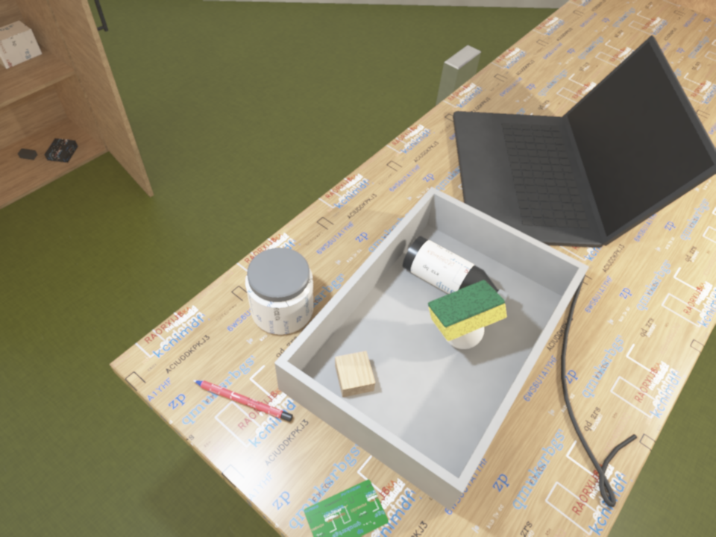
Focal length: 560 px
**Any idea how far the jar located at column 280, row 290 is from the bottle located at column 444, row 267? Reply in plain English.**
The estimated distance from the bottle located at column 444, row 267 to the jar located at column 280, row 290 is 243mm.

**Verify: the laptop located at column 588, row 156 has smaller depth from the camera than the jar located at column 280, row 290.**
No

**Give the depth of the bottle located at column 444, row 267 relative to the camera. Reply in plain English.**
The bottle located at column 444, row 267 lies at roughly 802mm from the camera.

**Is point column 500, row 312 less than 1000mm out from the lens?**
Yes

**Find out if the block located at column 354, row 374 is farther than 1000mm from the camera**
No

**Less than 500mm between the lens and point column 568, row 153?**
No

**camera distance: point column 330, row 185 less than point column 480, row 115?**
No

